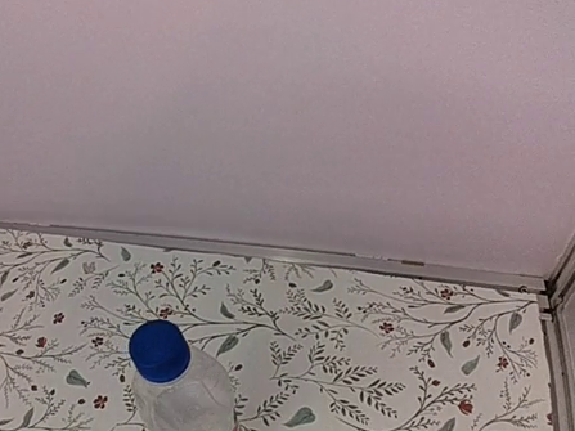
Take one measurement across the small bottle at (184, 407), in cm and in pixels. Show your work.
True span ≈ 5.8 cm
Edge pixels: (142, 419), (233, 394)
Apparent span = √((233 - 142)² + (419 - 394)²) = 94 px
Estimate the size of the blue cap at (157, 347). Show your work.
True span ≈ 3.3 cm
Edge pixels: (145, 323), (173, 379)
Apparent span = √((173 - 145)² + (379 - 323)²) = 63 px
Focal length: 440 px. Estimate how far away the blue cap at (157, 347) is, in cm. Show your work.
Distance = focal length · true span / apparent span = 440 · 3.3 / 63 = 23.0 cm
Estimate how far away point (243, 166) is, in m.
0.50
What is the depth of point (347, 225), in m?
0.53
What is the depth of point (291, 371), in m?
0.46
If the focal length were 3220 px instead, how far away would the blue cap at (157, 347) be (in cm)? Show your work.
Distance = focal length · true span / apparent span = 3220 · 3.3 / 63 = 168.7 cm
